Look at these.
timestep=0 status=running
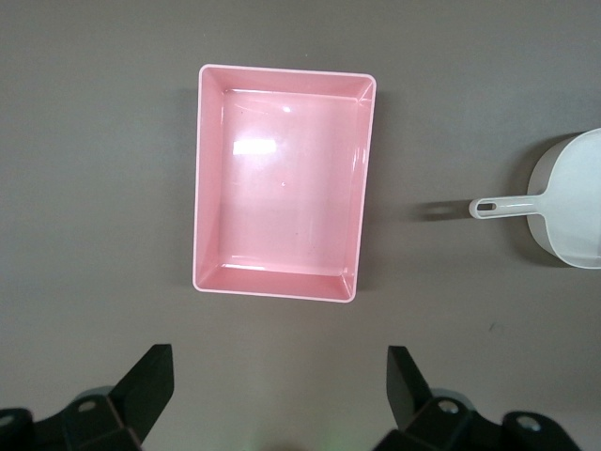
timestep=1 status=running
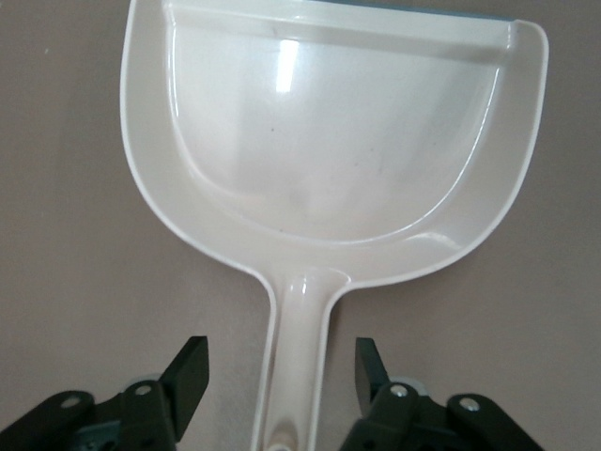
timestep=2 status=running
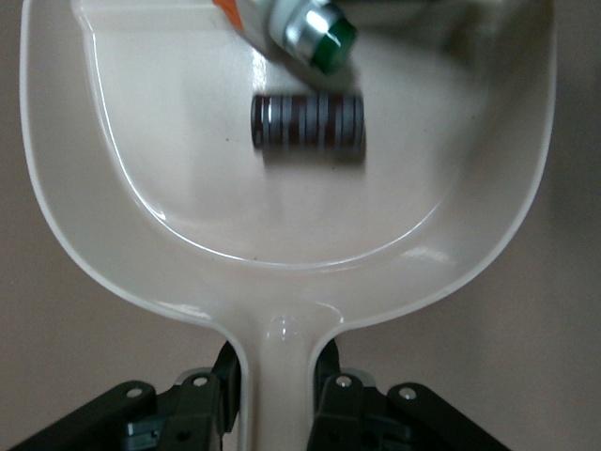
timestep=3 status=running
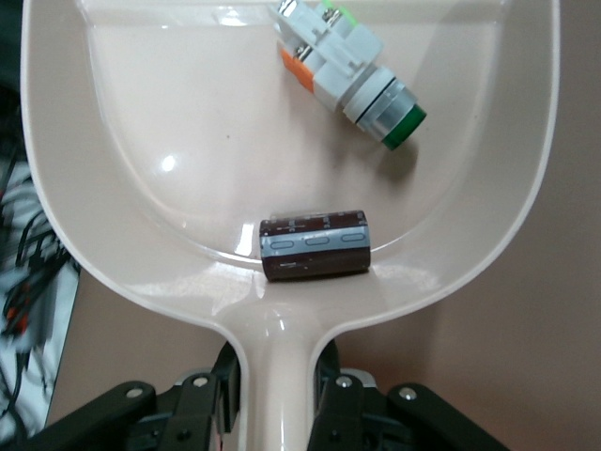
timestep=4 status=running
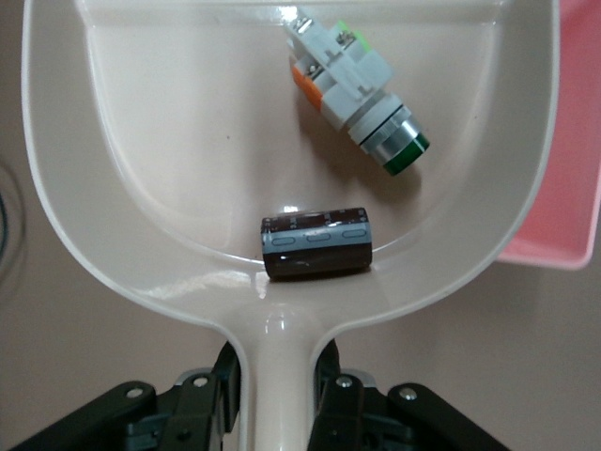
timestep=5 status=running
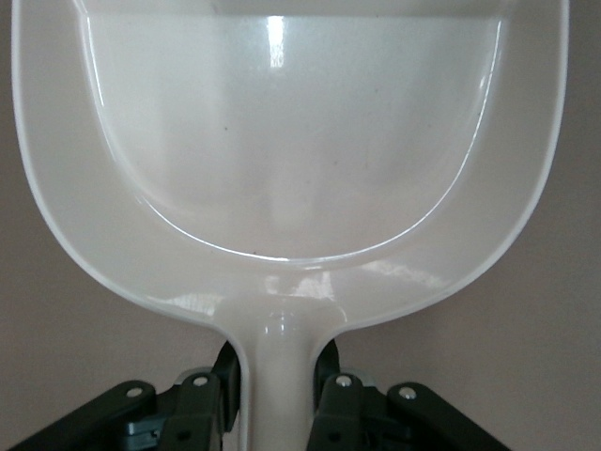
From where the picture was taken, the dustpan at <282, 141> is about 7.6 in away.
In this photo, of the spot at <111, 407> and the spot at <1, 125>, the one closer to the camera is the spot at <111, 407>.
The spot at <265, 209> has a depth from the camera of 7.7 in.
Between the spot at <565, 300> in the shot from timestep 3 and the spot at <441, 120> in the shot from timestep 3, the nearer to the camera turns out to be the spot at <441, 120> in the shot from timestep 3.
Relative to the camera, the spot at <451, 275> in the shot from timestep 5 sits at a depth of 5.8 in.
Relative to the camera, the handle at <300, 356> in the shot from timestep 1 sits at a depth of 7.3 in.
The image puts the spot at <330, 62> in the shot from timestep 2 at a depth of 6.9 in.
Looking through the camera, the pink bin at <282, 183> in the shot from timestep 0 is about 24.0 in away.
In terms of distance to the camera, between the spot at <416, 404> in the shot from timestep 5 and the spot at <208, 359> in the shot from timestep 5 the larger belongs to the spot at <208, 359> in the shot from timestep 5.
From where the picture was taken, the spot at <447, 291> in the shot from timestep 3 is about 5.6 in away.
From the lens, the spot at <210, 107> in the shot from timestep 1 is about 9.1 in away.
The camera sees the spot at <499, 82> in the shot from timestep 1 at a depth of 8.7 in.
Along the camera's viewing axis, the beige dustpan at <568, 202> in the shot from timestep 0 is 23.9 in out.
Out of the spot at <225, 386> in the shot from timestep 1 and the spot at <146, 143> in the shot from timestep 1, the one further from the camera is the spot at <225, 386> in the shot from timestep 1.
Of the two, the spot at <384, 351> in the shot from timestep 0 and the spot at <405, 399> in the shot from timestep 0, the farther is the spot at <384, 351> in the shot from timestep 0.
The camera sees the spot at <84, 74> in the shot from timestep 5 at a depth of 7.3 in.
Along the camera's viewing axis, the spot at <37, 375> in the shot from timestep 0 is 26.2 in out.
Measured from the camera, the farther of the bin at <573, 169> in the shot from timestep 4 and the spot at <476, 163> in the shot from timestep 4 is the bin at <573, 169> in the shot from timestep 4.
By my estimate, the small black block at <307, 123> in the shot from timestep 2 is 7.2 in from the camera.
